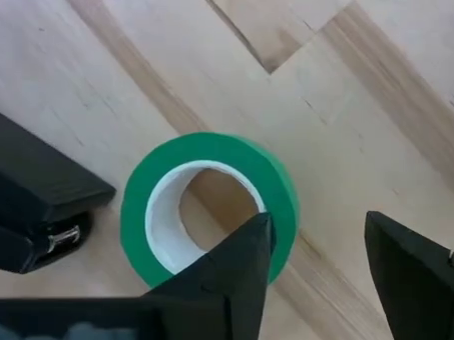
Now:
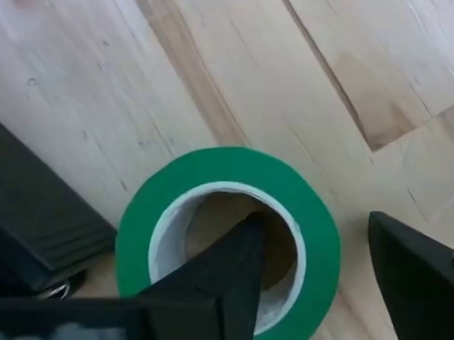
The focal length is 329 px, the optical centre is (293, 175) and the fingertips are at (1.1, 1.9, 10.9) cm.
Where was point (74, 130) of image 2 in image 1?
[34, 102]
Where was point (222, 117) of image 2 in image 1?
[145, 73]
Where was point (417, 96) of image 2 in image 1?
[299, 18]
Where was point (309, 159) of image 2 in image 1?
[220, 92]
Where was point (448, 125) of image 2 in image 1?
[329, 37]
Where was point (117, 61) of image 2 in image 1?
[54, 43]
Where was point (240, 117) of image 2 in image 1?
[159, 70]
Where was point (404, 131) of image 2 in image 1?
[292, 50]
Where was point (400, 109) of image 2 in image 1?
[286, 33]
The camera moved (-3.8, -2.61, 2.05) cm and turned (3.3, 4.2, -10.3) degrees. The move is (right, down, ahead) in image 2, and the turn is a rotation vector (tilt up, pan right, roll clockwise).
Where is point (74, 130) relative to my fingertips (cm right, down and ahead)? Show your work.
Match in image 1: (34, 102)
Lens distortion: small
Corrected for the turn = (34, 102) rotated by (-3.3, -4.2, 10.3) degrees = (14, 69)
Disparity in y = 69 − 130 = -61 px
Pixels from centre = 69 − 175 = -106 px
Depth = (focal length × move down − pixels from centre × move ahead) / disparity = (329 × (-2.61) − (-106) × 2.05) / (-61) = (-858.69 − (-217.3)) / (-61) = -641.39 / (-61) = 10.5 cm
Right of the camera = (x − centre x) × depth / focal length = (74 − 293) × 10.5 / 329 = -7.0 cm
Down from the camera = (y − centre y) × depth / focal length = (130 − 175) × 10.5 / 329 = -1.4 cm
From the fingertips = (right, down, depth) − fingertips = (-7.0, -1.4, 10.5) − (1.1, 1.9, 10.9) = (-8.1, -3.3, -0.4) cm
Between the fingers? no
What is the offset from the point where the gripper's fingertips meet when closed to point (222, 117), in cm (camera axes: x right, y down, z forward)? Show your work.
Match in image 1: (145, 73)
Lens distortion: small
Corrected for the turn = (145, 73) rotated by (-3.3, -4.2, 10.3) degrees = (138, 63)
Disparity in x = 138 − 222 = -84 px
Pixels from centre = 138 − 293 = -155 px
Depth = (focal length × move right − pixels from centre × move ahead) / disparity = (329 × (-3.8) − (-155) × 2.05) / (-84) = (-1250.2 − (-317.75)) / (-84) = -932.45 / (-84) = 11.1 cm
Right of the camera = (x − centre x) × depth / focal length = (222 − 293) × 11.1 / 329 = -2.4 cm
Down from the camera = (y − centre y) × depth / focal length = (117 − 175) × 11.1 / 329 = -2.0 cm
From the fingertips = (right, down, depth) − fingertips = (-2.4, -2.0, 11.1) − (1.1, 1.9, 10.9) = (-3.5, -3.9, 0.2) cm
Between the fingers? no
